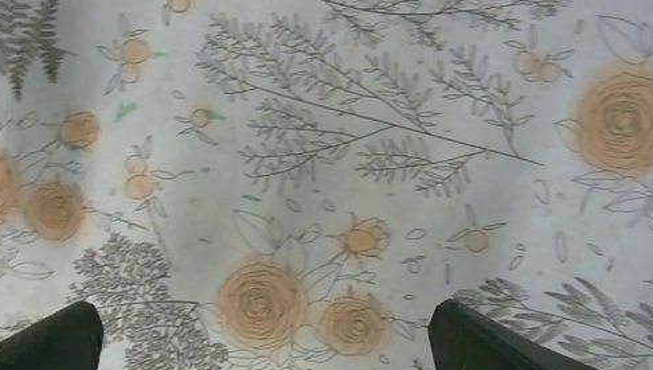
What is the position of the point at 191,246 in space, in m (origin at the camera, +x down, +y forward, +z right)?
(0.028, 0.259, -0.062)

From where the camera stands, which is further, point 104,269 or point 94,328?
point 104,269

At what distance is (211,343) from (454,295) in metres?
0.11

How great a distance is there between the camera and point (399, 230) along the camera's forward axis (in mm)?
257

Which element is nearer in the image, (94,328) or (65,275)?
(94,328)

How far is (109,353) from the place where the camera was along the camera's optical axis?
0.847 ft

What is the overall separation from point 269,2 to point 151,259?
0.13 meters

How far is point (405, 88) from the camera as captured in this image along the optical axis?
259 mm

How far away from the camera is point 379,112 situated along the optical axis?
25.9cm

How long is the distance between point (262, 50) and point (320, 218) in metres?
0.08

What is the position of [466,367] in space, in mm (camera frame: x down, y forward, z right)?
(39, 124, 30)

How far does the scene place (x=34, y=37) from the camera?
10.42 inches

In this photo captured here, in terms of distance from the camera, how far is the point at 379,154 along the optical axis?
25.9 cm

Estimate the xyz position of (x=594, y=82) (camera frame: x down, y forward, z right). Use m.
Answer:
(-0.041, 0.257, 0.110)

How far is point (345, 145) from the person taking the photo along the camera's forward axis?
259 millimetres

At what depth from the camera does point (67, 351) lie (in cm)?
11.9

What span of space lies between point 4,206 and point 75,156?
0.142 ft

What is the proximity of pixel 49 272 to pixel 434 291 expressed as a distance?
0.18 metres

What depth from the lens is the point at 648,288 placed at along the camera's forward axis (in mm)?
253

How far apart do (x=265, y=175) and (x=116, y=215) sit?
7.2 cm

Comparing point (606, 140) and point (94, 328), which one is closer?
point (94, 328)
